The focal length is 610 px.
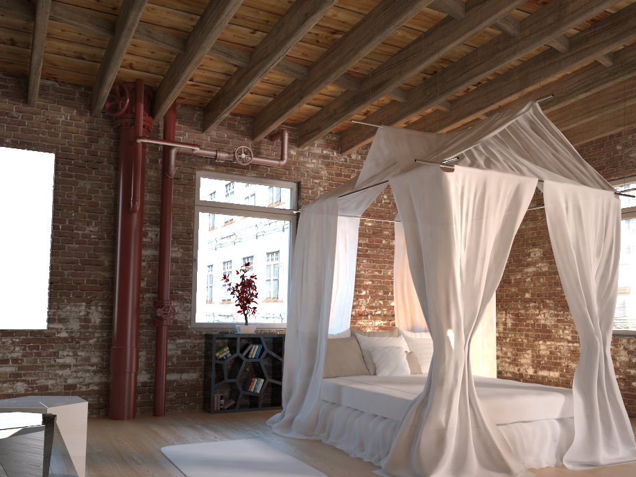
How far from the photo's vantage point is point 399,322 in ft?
21.3

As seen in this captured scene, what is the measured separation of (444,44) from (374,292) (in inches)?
142

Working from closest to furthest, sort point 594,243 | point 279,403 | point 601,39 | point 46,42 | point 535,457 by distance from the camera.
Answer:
point 535,457 < point 594,243 < point 601,39 < point 46,42 < point 279,403

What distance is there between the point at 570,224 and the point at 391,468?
2.26 meters

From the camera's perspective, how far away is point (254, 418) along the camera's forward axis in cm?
619

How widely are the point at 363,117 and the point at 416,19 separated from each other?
2224 mm

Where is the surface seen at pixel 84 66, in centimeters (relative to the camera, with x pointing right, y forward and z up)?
(-222, 605, 163)

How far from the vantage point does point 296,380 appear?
572 centimetres

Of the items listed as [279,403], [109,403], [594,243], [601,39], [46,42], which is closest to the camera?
[594,243]

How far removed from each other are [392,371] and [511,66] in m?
3.15

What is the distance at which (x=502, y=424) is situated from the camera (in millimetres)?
4309

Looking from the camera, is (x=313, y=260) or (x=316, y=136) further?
(x=316, y=136)

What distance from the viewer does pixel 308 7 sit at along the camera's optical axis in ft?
15.3

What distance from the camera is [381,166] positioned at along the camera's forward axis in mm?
5473

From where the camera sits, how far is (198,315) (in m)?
6.89

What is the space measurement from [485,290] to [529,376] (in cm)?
414

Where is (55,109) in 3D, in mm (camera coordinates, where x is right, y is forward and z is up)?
(-2636, 6373, 1291)

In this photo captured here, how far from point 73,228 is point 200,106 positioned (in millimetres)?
1916

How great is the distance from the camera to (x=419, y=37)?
5.39m

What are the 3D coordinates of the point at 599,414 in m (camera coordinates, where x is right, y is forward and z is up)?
(2.17, 4.54, -1.36)

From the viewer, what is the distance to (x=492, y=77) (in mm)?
6217

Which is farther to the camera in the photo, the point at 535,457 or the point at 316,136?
the point at 316,136

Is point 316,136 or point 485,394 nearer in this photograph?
point 485,394
